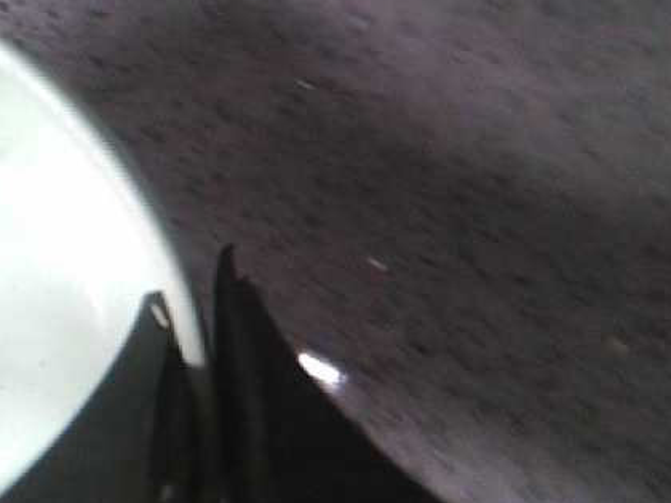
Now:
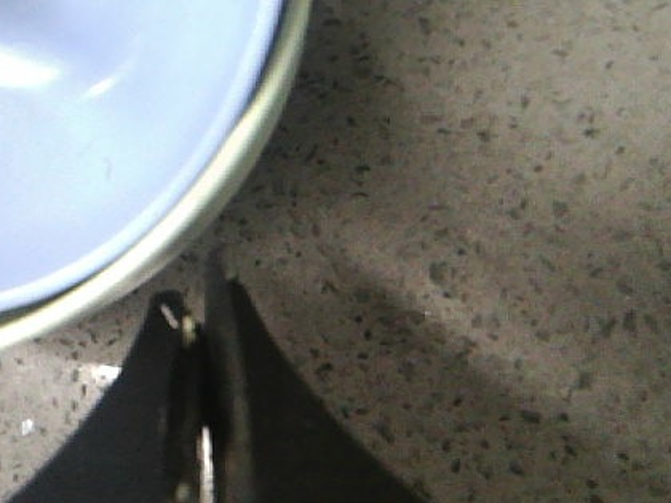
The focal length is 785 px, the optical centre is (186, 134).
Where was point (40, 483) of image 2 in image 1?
on the gripper
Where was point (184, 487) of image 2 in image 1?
on the gripper
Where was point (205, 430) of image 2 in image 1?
on the gripper
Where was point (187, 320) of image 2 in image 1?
on the gripper
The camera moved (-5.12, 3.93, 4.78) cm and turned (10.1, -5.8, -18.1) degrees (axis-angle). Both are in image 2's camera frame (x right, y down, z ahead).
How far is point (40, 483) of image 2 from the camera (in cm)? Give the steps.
In image 1: it moves with the camera, so can't triangulate
Estimated depth ≈ 7.0 cm
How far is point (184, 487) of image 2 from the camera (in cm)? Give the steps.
In image 1: it moves with the camera, so can't triangulate
Estimated depth ≈ 7.0 cm
